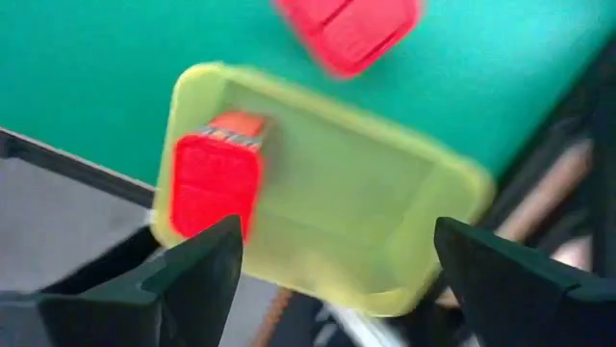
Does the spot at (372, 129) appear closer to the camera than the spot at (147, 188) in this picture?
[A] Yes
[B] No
A

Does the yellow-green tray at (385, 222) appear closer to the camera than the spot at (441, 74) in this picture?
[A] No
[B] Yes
A

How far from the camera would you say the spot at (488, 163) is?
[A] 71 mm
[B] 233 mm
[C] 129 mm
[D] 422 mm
B

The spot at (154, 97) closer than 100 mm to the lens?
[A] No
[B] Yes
A

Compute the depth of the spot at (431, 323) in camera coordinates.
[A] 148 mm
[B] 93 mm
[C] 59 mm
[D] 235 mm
D

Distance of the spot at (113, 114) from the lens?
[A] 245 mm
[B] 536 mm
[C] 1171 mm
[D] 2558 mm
A

